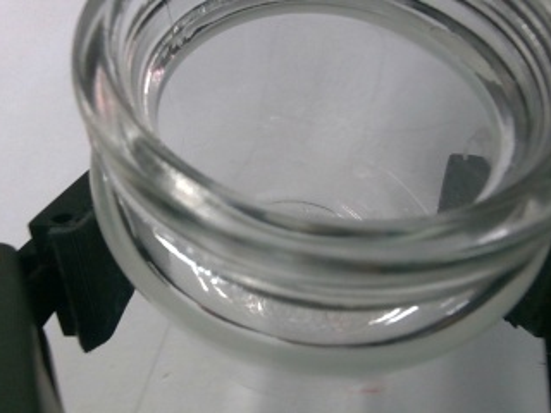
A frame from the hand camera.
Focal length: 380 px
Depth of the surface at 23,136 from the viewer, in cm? 28.2 centimeters
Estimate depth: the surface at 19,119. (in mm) 292 millimeters
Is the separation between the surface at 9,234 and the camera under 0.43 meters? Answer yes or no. yes
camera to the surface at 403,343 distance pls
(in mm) 71 millimeters
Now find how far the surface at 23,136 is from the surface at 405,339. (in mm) 312 millimeters
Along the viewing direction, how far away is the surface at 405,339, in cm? 7.1 centimeters
